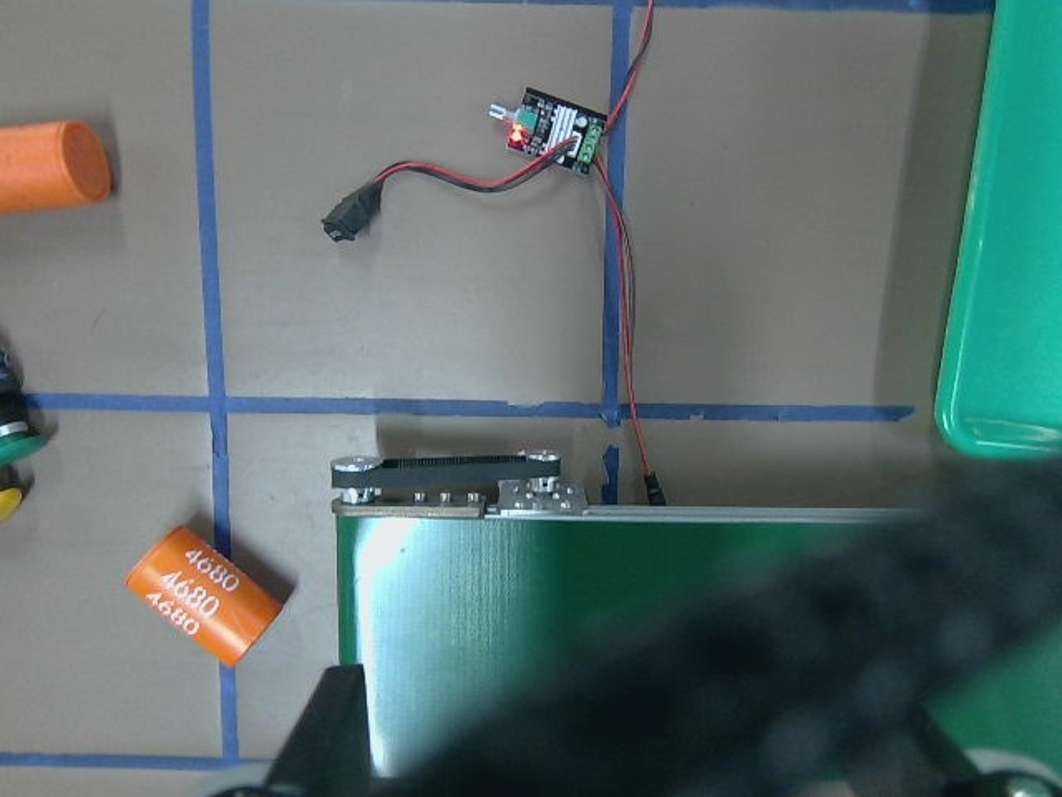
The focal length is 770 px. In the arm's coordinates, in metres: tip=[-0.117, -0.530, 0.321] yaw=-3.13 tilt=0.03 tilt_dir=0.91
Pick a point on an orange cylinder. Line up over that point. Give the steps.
Orange cylinder: pixel (53, 161)
Where the gripper would land: (565, 427)
Error right in the image ~ -0.283 m
Error up in the image ~ 0.157 m
Image right, in the arm's axes = (cos(yaw), sin(yaw)) = (cos(-3.13), sin(-3.13)) = (-1.000, -0.012)
Image up, in the arm's axes = (-sin(yaw), cos(yaw)) = (0.012, -1.000)
Move = error right * image right + error up * image up = -0.283 * (-1.000, -0.012) + 0.157 * (0.012, -1.000) = (0.285, -0.154) m
Goal = tip + move = (-0.117, -0.530) + (0.285, -0.154) = (0.168, -0.684) m
Distance to move = sqrt(0.285**2 + (-0.154)**2) = 0.324 m
Lined up to begin with (within 0.02 m)? 0.324 >= 0.02, so no
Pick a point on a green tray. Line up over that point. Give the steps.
Green tray: pixel (1001, 364)
Where the gripper would land: (565, 427)
Error right in the image ~ 0.265 m
Error up in the image ~ 0.038 m
Image right, in the arm's axes = (cos(yaw), sin(yaw)) = (cos(-3.13), sin(-3.13)) = (-1.000, -0.012)
Image up, in the arm's axes = (-sin(yaw), cos(yaw)) = (0.012, -1.000)
Move = error right * image right + error up * image up = 0.265 * (-1.000, -0.012) + 0.038 * (0.012, -1.000) = (-0.265, -0.041) m
Goal = tip + move = (-0.117, -0.530) + (-0.265, -0.041) = (-0.382, -0.571) m
Distance to move = sqrt((-0.265)**2 + (-0.041)**2) = 0.268 m
Lined up to begin with (within 0.02 m)? 0.268 >= 0.02, so no
